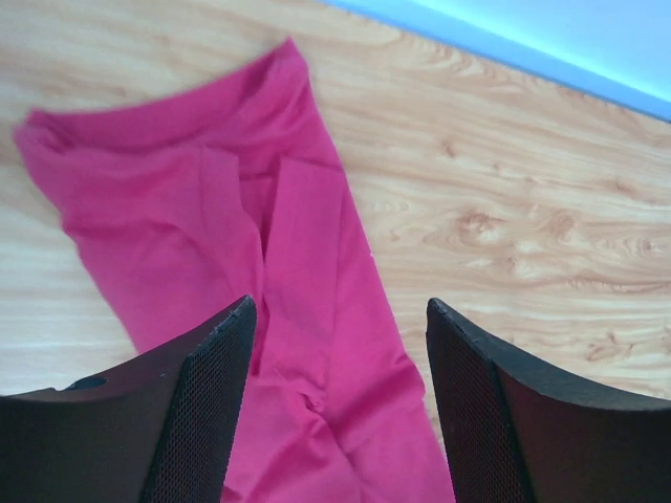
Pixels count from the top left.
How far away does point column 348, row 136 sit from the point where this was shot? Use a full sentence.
Point column 348, row 136 lies at roughly 314 mm from the camera.
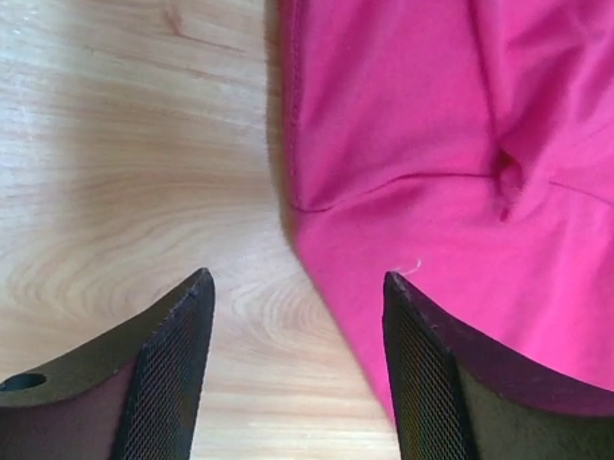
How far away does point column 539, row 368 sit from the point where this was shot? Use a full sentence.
Point column 539, row 368 lies at roughly 84 mm from the camera.
